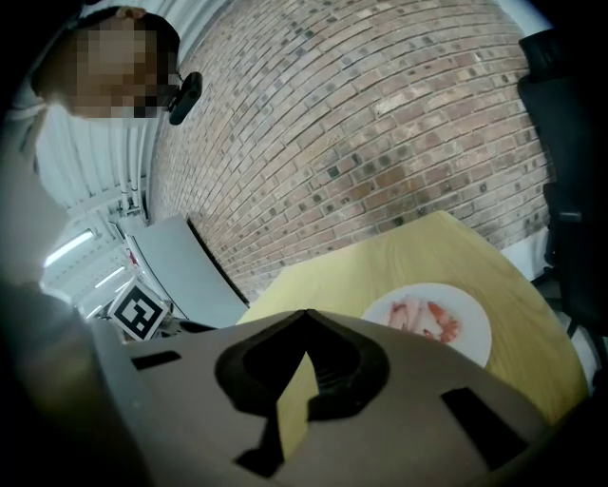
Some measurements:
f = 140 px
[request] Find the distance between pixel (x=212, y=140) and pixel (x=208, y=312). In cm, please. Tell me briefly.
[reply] Somewhere around 133.4 centimeters.
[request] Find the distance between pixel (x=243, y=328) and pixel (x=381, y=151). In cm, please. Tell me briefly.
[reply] Somewhere around 60.3 centimeters.
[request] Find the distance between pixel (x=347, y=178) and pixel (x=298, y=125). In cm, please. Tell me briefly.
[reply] Somewhere around 30.1 centimeters.
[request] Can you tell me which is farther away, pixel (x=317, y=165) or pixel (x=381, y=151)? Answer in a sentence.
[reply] Pixel (x=317, y=165) is further away.
